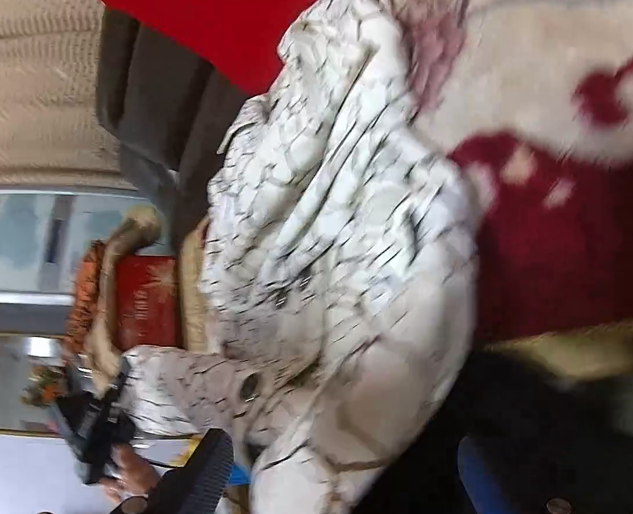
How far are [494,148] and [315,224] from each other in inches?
5.60

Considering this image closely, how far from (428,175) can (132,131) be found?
965mm

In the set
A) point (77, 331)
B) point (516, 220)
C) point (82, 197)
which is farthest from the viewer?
point (82, 197)

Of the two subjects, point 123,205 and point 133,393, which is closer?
point 133,393

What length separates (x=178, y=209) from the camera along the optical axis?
3.376 feet

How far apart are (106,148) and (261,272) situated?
118.2cm

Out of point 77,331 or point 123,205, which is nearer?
point 77,331

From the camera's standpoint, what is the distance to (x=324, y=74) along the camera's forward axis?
26.0cm

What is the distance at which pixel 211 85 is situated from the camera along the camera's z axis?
65.0 centimetres

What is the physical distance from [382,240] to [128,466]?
1.311 ft

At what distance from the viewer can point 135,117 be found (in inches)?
33.10

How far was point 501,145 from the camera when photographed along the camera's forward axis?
0.160 meters

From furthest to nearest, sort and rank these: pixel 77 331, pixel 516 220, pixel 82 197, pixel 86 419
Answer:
1. pixel 82 197
2. pixel 77 331
3. pixel 86 419
4. pixel 516 220

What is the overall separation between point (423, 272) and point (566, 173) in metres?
0.088

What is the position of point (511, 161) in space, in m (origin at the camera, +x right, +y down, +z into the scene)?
(0.093, -0.051, 0.156)

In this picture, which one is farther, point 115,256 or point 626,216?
point 115,256

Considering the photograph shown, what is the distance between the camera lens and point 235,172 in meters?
0.492

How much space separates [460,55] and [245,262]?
10.29 inches

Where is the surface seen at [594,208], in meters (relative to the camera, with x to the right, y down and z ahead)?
(0.116, -0.028, 0.120)

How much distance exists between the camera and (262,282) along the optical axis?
0.356 m

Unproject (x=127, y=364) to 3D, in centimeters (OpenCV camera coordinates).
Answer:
(-23.1, 11.8, 38.1)

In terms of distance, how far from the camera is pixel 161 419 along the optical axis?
367mm

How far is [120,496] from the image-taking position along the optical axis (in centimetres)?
33.1
